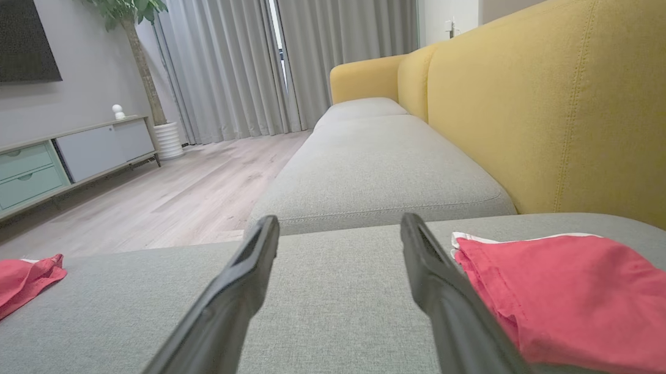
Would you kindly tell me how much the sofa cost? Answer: I'm afraid I can't tell the sofa's price from a photo.
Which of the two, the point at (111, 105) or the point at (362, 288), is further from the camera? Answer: The point at (111, 105).
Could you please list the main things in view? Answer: Sofa, red cloths, cabinet, potted plant, curtains, gripper fingers
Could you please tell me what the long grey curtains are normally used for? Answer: They are normally used to cover a window, blocking light and giving privacy.
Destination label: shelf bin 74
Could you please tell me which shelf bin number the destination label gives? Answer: The destination label gives shelf bin 74.
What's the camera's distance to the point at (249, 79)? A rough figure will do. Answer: 3.5 m.
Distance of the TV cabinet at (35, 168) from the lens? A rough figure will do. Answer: 1.8 m.
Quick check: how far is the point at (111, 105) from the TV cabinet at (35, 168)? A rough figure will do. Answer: 1.2 m.
